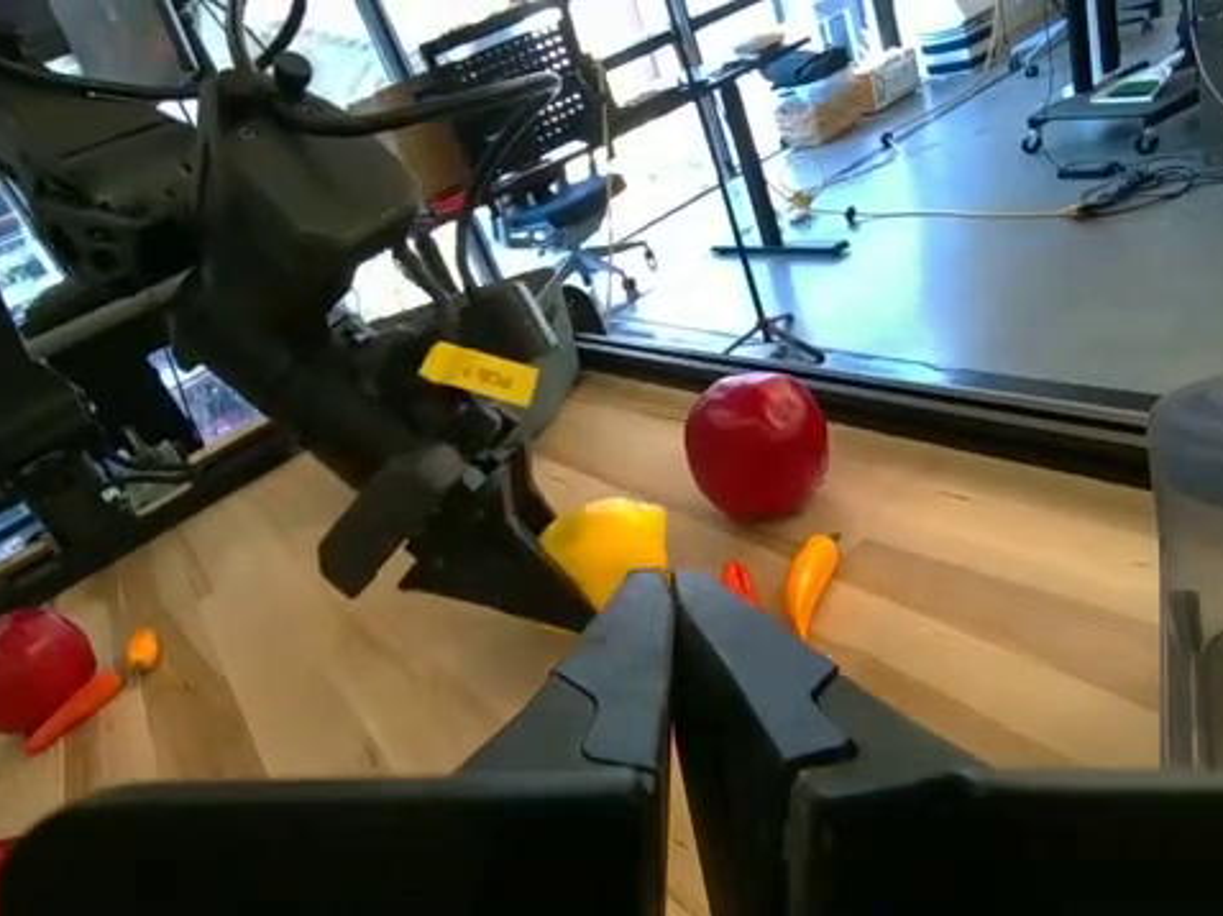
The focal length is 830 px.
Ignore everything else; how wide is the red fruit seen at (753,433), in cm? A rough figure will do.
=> 6 cm
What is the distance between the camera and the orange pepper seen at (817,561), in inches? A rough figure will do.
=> 13 in
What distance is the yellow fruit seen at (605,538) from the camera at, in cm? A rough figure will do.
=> 33 cm
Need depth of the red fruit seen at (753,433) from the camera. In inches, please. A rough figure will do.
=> 14 in
